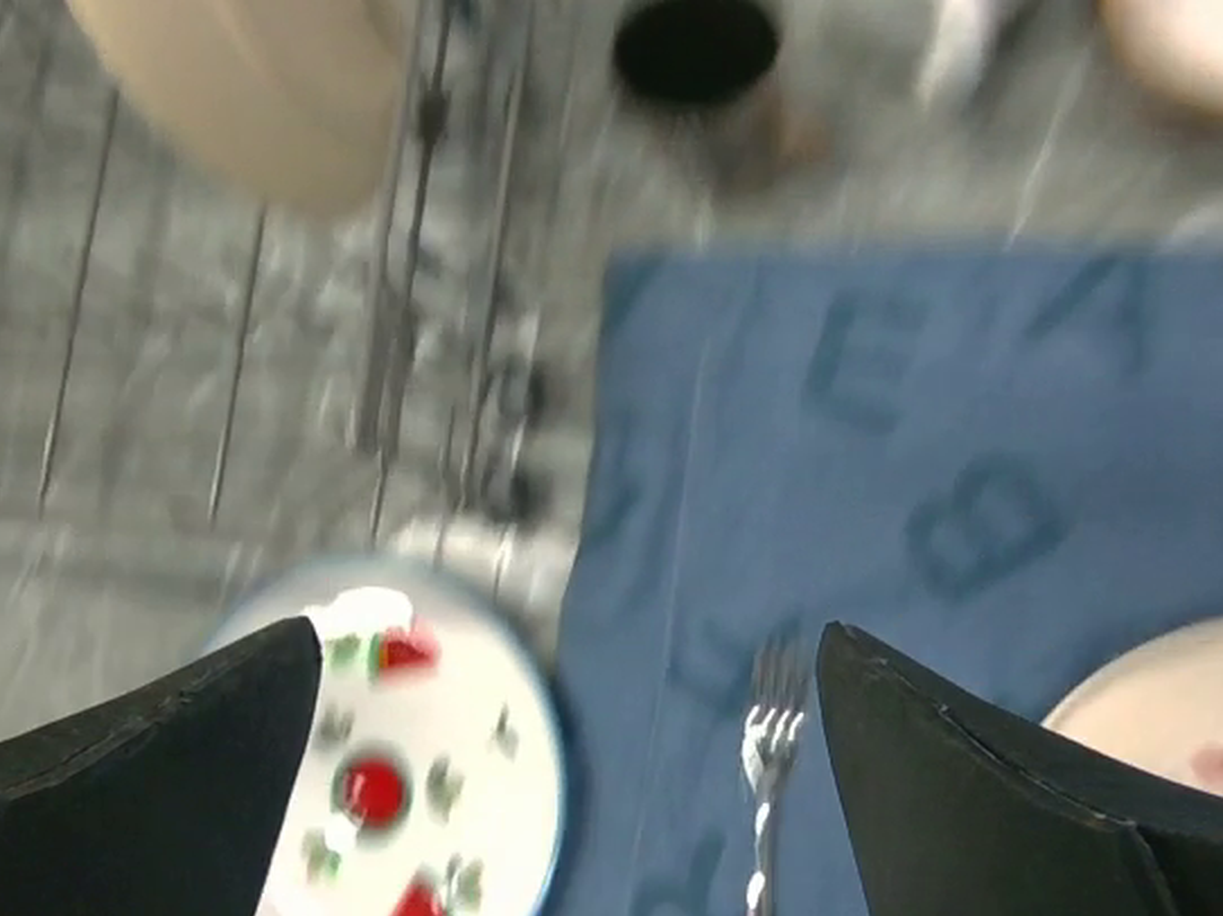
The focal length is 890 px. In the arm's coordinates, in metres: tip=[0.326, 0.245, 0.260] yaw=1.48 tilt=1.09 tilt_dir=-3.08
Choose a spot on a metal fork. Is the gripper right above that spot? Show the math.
Metal fork: pixel (781, 666)
Spot straight below the gripper: (749, 687)
Error right in the image: about 0.013 m
Error up in the image: about 0.007 m
Image right, in the arm's axes = (cos(yaw), sin(yaw)) = (cos(1.48), sin(1.48)) = (0.091, 0.996)
Image up, in the arm's axes = (-sin(yaw), cos(yaw)) = (-0.996, 0.091)
Move = error right * image right + error up * image up = 0.013 * (0.091, 0.996) + 0.007 * (-0.996, 0.091) = (-0.006, 0.014) m
Goal = tip + move = (0.326, 0.245) + (-0.006, 0.014) = (0.320, 0.259) m
Length of the move = sqrt((-0.006)^2 + 0.014^2) = 0.015 m
Lined up (within 0.02 m)? 0.015 < 0.02, so yes
